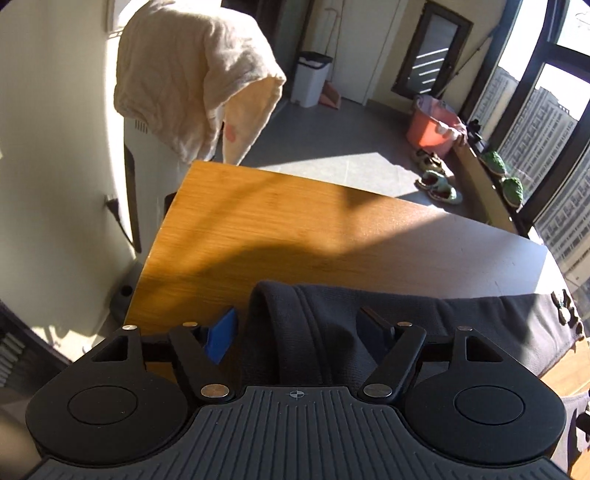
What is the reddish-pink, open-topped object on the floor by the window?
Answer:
A bucket
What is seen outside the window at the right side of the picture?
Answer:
Tall buildings
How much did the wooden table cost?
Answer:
The photo can't show that
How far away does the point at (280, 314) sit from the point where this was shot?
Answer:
5.6 in.
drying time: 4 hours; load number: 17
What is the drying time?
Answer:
4 hours
